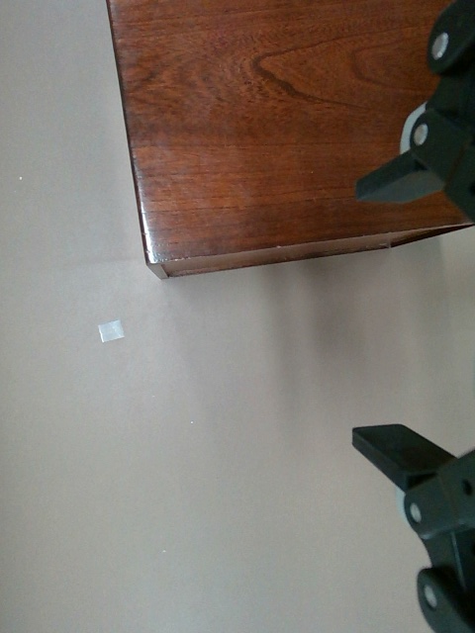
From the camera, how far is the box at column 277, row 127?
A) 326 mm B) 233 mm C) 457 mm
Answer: A)
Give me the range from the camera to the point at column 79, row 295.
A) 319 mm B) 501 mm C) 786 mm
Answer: B)
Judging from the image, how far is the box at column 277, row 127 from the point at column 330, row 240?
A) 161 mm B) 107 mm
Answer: B)
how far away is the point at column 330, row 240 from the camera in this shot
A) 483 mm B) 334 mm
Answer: B)
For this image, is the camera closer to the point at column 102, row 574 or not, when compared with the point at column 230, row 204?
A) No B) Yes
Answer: A)
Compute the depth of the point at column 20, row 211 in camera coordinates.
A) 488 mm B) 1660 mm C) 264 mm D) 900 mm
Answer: A)
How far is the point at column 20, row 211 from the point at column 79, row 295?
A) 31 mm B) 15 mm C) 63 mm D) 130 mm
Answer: D)
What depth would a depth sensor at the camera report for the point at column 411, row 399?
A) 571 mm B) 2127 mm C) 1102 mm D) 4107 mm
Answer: A)
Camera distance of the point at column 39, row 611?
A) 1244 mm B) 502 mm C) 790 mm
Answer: B)
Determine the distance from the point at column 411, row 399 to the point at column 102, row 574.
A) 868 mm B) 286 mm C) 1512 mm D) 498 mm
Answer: D)
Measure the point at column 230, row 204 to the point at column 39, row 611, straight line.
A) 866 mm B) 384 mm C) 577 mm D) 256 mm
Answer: C)
